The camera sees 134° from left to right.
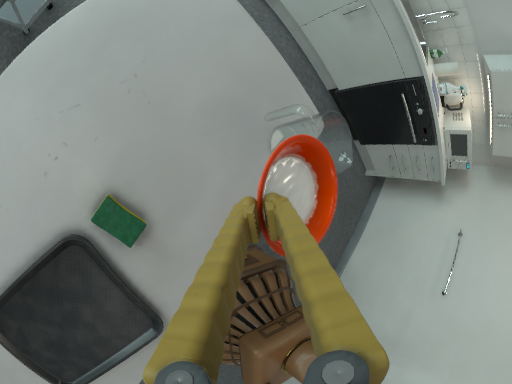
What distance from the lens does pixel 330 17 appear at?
42.21 inches

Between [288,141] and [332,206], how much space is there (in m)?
0.131

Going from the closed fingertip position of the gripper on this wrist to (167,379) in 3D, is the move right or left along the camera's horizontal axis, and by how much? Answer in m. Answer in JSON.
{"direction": "left", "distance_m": 0.033}

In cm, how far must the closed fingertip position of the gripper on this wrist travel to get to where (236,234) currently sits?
7.5

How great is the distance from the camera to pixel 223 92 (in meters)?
0.395

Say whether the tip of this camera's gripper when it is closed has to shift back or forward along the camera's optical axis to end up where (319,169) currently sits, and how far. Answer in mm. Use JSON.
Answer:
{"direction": "forward", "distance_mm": 70}

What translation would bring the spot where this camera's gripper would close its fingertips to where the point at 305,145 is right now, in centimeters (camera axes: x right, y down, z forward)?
(5.5, -8.2, 3.4)

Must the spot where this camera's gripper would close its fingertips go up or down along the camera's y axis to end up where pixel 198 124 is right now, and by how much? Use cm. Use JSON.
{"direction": "up", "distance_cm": 14.7}

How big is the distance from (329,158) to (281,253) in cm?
14.5

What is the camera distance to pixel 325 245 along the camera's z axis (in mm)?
1907

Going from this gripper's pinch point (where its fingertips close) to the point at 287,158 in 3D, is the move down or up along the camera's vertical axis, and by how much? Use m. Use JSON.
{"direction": "up", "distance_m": 0.067}

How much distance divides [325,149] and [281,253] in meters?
0.147

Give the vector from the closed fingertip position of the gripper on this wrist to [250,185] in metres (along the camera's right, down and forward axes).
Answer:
(-0.018, -0.037, 0.223)

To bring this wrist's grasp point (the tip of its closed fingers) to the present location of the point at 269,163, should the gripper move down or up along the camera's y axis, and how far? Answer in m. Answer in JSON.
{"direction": "up", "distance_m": 0.053}

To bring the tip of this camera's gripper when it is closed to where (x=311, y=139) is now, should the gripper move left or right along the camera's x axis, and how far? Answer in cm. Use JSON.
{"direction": "right", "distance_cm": 6.2}

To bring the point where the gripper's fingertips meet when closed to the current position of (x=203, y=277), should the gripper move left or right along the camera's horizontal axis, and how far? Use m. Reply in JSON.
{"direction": "left", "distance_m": 0.035}

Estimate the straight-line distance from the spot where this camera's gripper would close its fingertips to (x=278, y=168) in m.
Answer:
0.068

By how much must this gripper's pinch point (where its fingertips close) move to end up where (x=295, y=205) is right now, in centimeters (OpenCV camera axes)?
(4.7, -0.6, 6.0)

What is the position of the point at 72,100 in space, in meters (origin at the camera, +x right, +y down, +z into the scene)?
(-0.293, -0.146, 0.240)

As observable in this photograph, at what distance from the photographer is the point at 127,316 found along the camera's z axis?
0.320m
